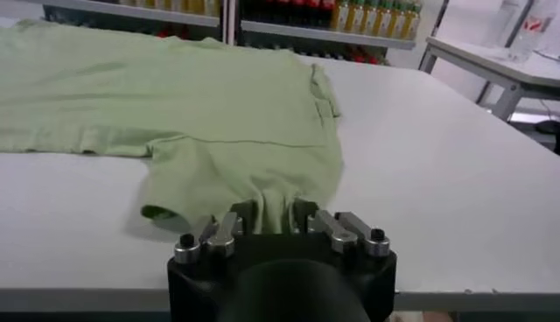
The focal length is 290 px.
Q: Find the depth of pixel (409, 62). Measure in m.
A: 1.56 m.
Q: Tell me how far into the scene pixel (367, 29) sits, measured from the camera. Measure in m.
A: 1.38 m.
Q: Between pixel (206, 25) and pixel (475, 36), what's closest to the camera?
A: Pixel (206, 25).
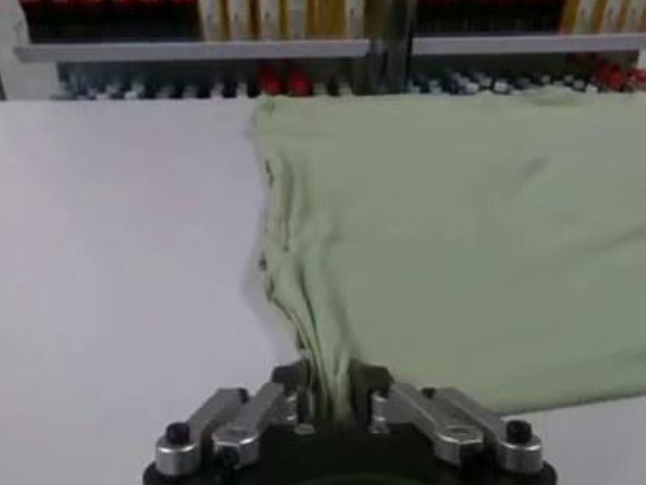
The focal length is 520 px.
Q: Find the depth of the cloth seen at (535, 223). Measure in m.
A: 0.36 m.
Q: Tell me how far into the scene pixel (623, 68) sits, measured from the camera. Measure in m.
A: 1.56 m.
Q: Between pixel (279, 309) and pixel (198, 184), what's closest to the camera?
A: Pixel (279, 309).
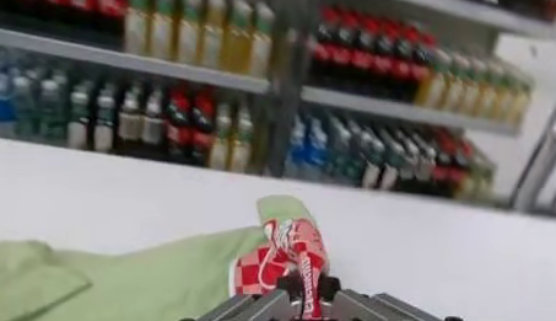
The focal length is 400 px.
Q: Find the depth of pixel (501, 159). Measure in m.
A: 1.61 m.
Q: Tell me how far into the scene the shirt seen at (124, 290) sits, measured from the camera. Measure in m.
A: 0.30 m.
Q: Between pixel (480, 23) and pixel (230, 46), what's closest to the camera?
A: Pixel (230, 46).
